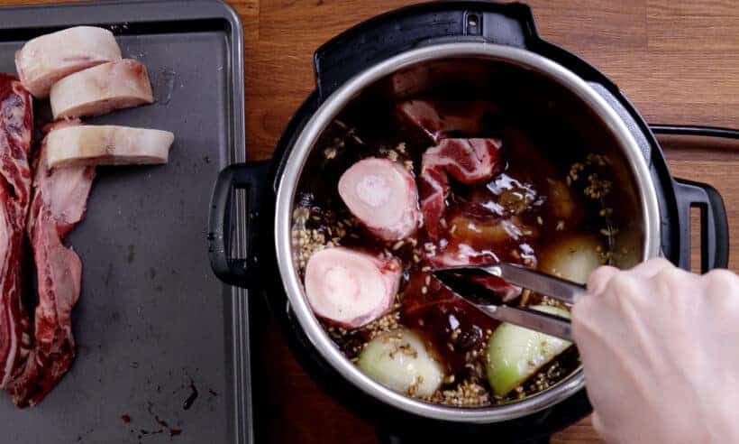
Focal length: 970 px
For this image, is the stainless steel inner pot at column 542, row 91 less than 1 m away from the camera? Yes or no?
yes
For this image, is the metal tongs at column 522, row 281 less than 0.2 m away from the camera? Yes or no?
no
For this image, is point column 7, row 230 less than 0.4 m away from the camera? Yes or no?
no
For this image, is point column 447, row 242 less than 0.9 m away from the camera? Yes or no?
yes
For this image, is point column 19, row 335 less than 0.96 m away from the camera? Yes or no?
yes
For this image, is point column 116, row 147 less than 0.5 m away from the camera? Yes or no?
no
